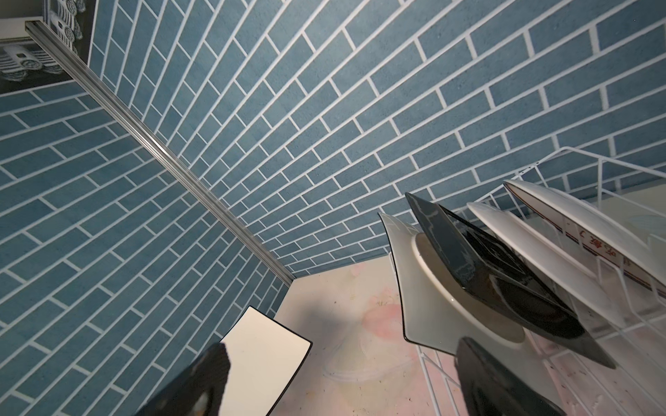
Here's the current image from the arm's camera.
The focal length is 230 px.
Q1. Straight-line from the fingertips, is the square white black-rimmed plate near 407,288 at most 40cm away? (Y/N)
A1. Y

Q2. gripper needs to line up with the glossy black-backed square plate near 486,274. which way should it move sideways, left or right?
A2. right

